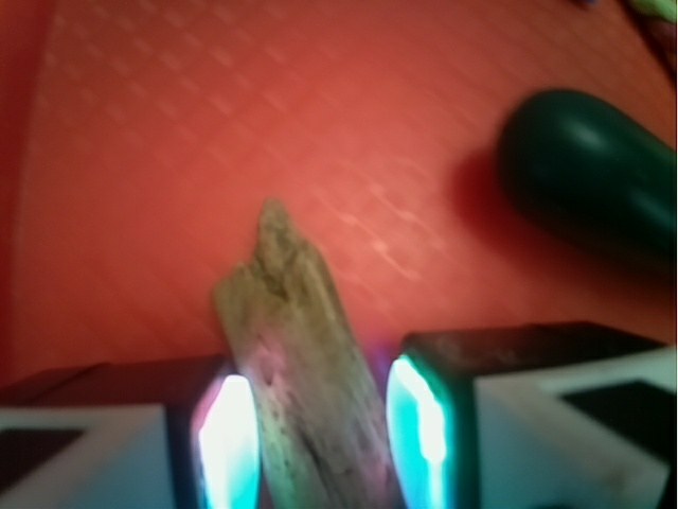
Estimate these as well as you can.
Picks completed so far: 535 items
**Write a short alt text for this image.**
Gripper fingers on either side of a rough brown piece on a red textured surface.

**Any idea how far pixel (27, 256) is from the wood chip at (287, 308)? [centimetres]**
around 6.2 cm

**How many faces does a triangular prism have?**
A triangular prism has five faces.

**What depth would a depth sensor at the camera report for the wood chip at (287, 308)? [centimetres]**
around 7.2 cm

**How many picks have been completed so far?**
So far, 535 items have been picked.

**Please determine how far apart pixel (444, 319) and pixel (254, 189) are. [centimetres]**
around 5.2 cm

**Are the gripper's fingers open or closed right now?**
Partly open

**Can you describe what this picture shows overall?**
A close-up view looks down on a textured red surface, with a rough, brownish piece that looks like weathered wood near the middle. A dark green, rounded object lies to the right, and something green is partly visible in the top right corner. Two dark gripper fingers with bright, bluish-white glowing areas reach in from the bottom corners.

